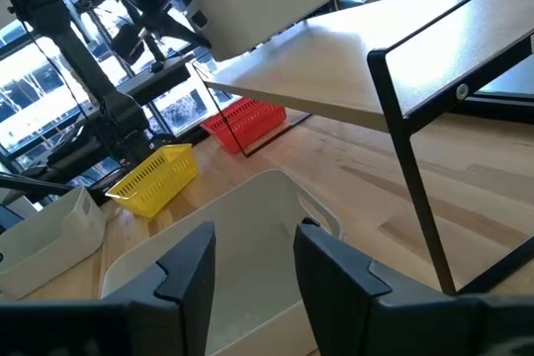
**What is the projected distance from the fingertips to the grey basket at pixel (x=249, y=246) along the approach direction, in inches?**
8

